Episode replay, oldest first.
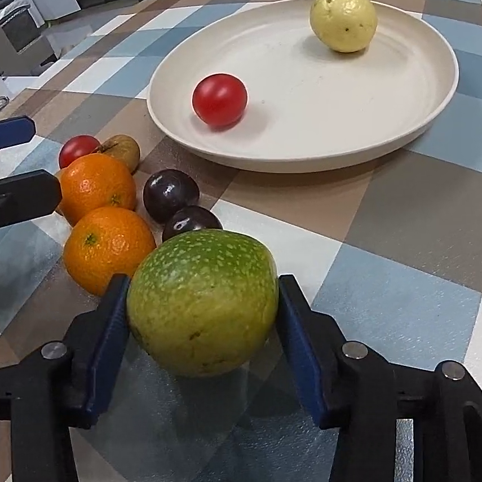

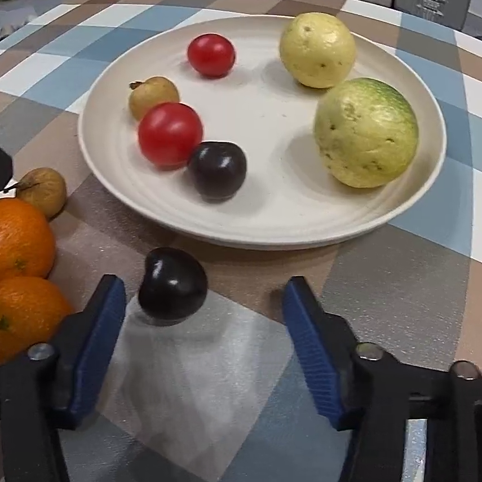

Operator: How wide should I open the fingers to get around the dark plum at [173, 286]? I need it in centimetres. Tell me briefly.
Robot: I'd estimate 2.5 centimetres.
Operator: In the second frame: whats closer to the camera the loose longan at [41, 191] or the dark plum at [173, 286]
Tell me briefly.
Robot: The dark plum.
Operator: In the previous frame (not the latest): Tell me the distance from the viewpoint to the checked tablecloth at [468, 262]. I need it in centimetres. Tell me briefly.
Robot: 11.4 centimetres from the camera.
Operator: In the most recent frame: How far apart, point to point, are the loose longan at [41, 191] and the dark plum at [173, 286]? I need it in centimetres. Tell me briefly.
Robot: Roughly 8.8 centimetres.
